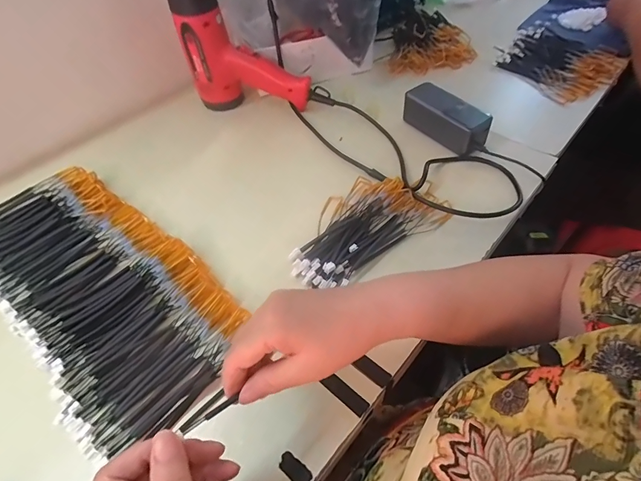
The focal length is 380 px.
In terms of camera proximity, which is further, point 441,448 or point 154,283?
point 154,283

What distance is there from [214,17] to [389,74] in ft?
1.064

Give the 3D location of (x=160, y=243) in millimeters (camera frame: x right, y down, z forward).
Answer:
(-187, 3, 467)

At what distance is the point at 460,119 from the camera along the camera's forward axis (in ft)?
1.705

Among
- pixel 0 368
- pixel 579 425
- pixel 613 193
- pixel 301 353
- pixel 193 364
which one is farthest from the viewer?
pixel 613 193

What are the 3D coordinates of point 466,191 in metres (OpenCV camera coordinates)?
(0.198, -0.066, 0.491)

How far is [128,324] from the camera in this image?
410mm

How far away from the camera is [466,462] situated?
21.5 cm

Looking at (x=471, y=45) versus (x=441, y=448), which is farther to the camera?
(x=471, y=45)

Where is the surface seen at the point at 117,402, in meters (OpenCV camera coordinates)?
(-0.182, 0.147, 0.361)

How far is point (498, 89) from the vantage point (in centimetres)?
67.0

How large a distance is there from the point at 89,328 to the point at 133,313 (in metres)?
0.042

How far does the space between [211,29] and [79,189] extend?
0.288 m

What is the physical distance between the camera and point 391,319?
0.270 metres

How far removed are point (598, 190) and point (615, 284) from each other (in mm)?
583

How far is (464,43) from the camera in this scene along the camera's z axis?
727 mm

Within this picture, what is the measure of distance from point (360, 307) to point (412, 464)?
10.7 centimetres

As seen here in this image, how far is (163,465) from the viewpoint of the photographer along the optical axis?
23.3 cm

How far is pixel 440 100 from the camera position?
546mm

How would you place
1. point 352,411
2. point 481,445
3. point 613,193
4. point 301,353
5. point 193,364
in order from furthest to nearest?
point 613,193 > point 193,364 > point 352,411 > point 301,353 > point 481,445

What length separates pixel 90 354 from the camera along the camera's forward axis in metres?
0.390

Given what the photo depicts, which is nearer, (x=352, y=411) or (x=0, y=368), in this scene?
(x=352, y=411)

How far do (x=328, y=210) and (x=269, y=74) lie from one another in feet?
0.857
